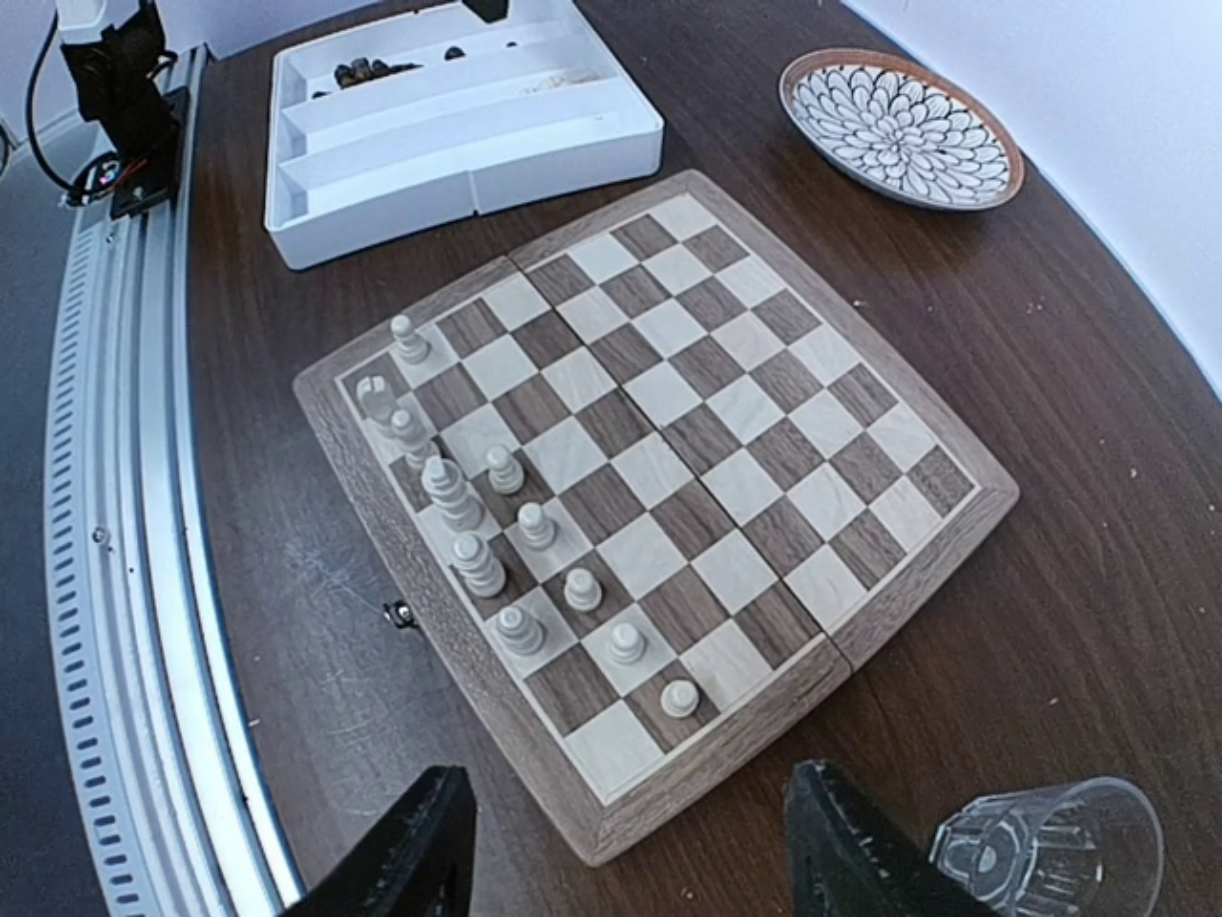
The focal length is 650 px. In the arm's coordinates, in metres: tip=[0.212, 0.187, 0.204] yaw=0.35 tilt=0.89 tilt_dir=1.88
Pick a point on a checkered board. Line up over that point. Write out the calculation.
Checkered board: pixel (728, 463)
Where the gripper would land: (611, 779)
Error right in the image ≈ 0.056 m
Error up in the image ≈ 0.142 m
Image right, in the arm's axes = (cos(yaw), sin(yaw)) = (cos(0.35), sin(0.35)) = (0.939, 0.343)
Image up, in the arm's axes = (-sin(yaw), cos(yaw)) = (-0.343, 0.939)
Move = error right · image right + error up · image up = 0.056 · (0.939, 0.343) + 0.142 · (-0.343, 0.939) = (0.004, 0.153) m
New position = tip + move = (0.212, 0.187) + (0.004, 0.153) = (0.216, 0.340) m
Length of the move = √(0.004² + 0.153²) = 0.153 m
Lined up to begin with (within 0.02 m)? 0.153 ≥ 0.02, so no
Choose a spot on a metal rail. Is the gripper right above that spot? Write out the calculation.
Metal rail: pixel (184, 835)
Where the gripper would land: (611, 779)
Error right in the image ≈ -0.215 m
Error up in the image ≈ -0.053 m
Image right, in the arm's axes = (cos(yaw), sin(yaw)) = (cos(0.35), sin(0.35)) = (0.939, 0.343)
Image up, in the arm's axes = (-sin(yaw), cos(yaw)) = (-0.343, 0.939)
Move = error right · image right + error up · image up = -0.215 · (0.939, 0.343) + (-0.053) · (-0.343, 0.939) = (-0.184, -0.124) m
New position = tip + move = (0.212, 0.187) + (-0.184, -0.124) = (0.028, 0.063) m
Length of the move = √((-0.184)² + (-0.124)²) = 0.222 m
Lined up (within 0.02 m)? 0.222 ≥ 0.02, so no
